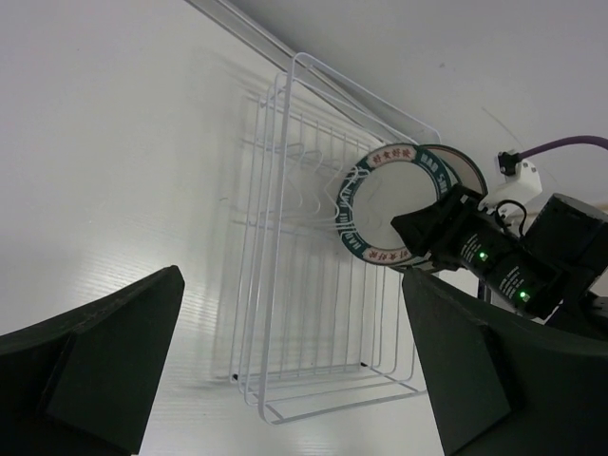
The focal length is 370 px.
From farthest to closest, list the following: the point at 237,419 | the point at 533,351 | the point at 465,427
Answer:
the point at 237,419, the point at 465,427, the point at 533,351

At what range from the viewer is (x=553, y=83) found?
576 millimetres

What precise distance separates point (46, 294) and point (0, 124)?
159 millimetres

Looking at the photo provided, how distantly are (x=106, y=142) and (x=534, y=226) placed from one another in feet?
1.440

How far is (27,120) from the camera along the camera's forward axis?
0.344 m

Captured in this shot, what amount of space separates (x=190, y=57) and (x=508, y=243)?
0.426 metres

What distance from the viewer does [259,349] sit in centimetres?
48.8

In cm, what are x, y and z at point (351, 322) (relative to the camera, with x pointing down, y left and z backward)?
(15.2, -7.0, -60.1)

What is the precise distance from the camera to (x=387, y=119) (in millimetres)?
711

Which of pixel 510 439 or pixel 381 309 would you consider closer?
pixel 510 439

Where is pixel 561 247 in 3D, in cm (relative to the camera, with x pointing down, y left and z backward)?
(1.7, -23.3, -33.8)

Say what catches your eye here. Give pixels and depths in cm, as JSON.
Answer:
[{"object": "rack", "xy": [271, 190], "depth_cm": 52.1}, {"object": "teal-rimmed plate", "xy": [379, 204], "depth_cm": 55.4}]

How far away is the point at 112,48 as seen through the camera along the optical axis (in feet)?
1.307

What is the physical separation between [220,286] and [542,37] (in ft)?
1.781

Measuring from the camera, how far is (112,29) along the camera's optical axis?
1.312 ft

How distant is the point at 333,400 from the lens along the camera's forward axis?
1.850 ft

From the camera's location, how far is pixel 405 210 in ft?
1.737

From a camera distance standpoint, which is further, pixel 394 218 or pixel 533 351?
pixel 394 218
